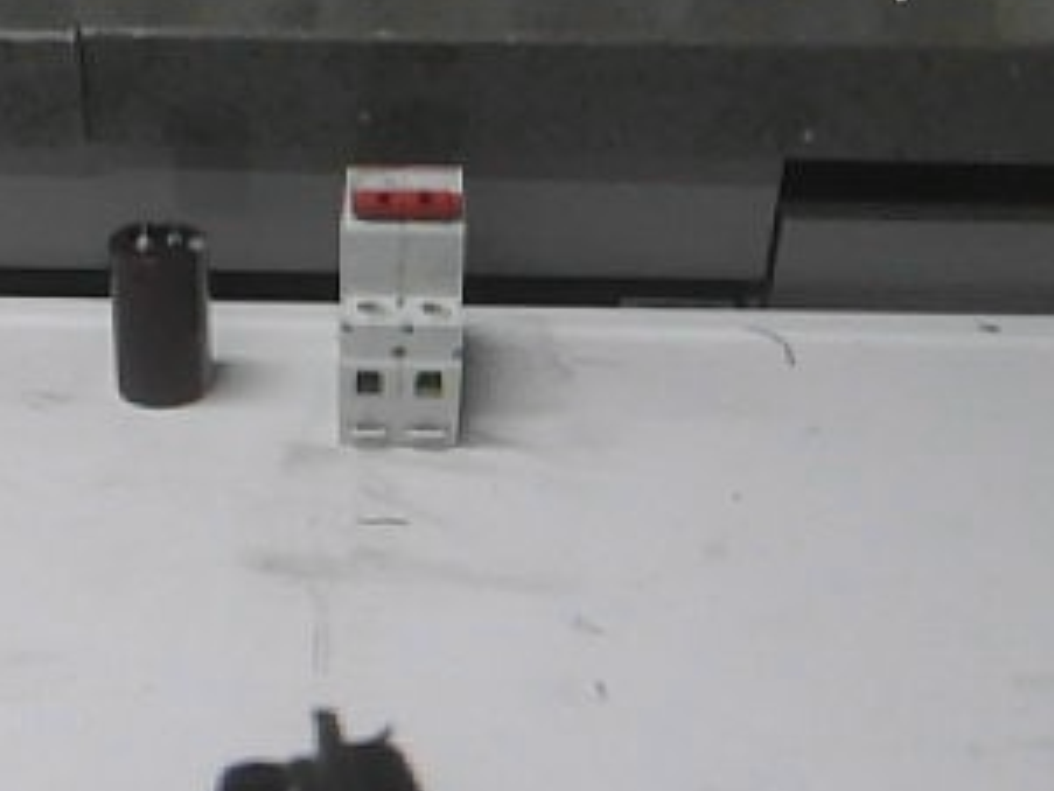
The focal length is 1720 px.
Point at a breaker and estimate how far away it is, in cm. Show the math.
Pixel: (397, 211)
Edges: (341, 308), (460, 308)
Size in the image = 460 - 341 = 119 px
True size: about 3.4 cm
Depth = focal length * true size / size in the image = 1720 * 3.4 / 119 = 49.1 cm
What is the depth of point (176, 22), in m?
0.56
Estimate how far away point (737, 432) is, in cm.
51.5
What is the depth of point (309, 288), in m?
0.60
